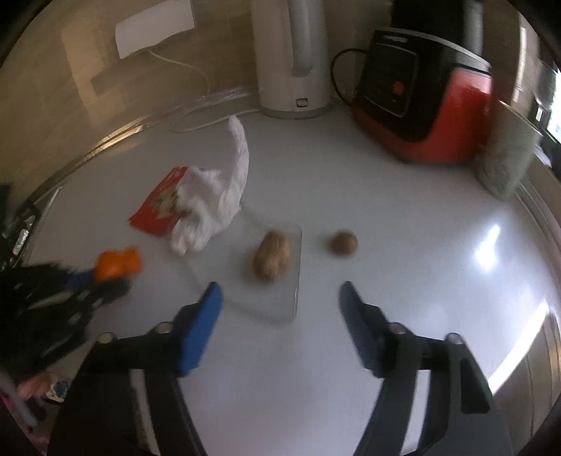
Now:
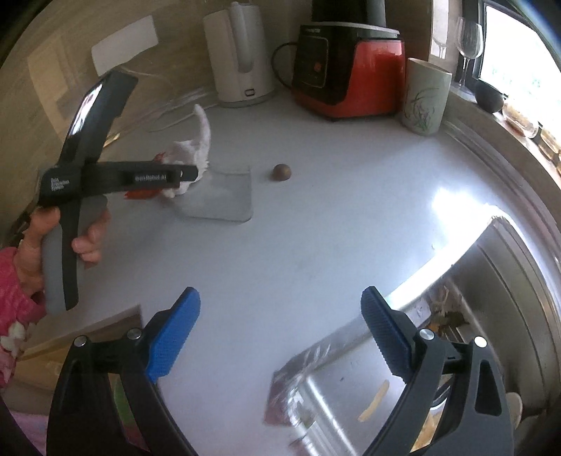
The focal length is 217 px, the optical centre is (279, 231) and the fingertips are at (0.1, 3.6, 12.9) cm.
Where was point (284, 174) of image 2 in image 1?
[348, 247]
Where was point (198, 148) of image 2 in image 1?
[228, 186]
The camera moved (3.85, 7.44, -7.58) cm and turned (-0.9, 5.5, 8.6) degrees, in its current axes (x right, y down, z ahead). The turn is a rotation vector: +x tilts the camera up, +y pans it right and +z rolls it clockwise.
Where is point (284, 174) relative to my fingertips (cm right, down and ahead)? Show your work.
Match in image 1: (348, 247)
Lens distortion: small
Corrected for the turn = (348, 247) rotated by (0.9, -5.5, -8.6) degrees = (327, 235)
Shift in y = 235 - 174 = 61 px
Pixels from centre = 235 - 231 = 4 px
Depth = (focal length * move down - pixels from centre * move ahead) / shift = (217 * 7.44 - 4 * (-7.58)) / 61 = (1614.48 - (-30.32)) / 61 = 1644.8 / 61 = 27.0 cm
Right of the camera ≈ 0.7 cm
Down from the camera ≈ -7.2 cm
From the fingertips = (right, down, depth) - fingertips = (0.7, -7.2, 27.0) - (0.1, 3.6, 12.9) = (0.6, -10.8, 14.1) cm
If I closed now, would that point be between the fingertips? no
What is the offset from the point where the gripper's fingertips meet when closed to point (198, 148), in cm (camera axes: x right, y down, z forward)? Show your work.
Match in image 1: (228, 186)
Lens distortion: too large to triangulate
Depth by eye ≈ 25.3 cm
Right of the camera ≈ -10.5 cm
Down from the camera ≈ -10.8 cm
From the fingertips = (right, down, depth) - fingertips = (-10.5, -10.8, 25.3) - (0.1, 3.6, 12.9) = (-10.6, -14.4, 12.4) cm
If I closed now, would that point be between the fingertips? no
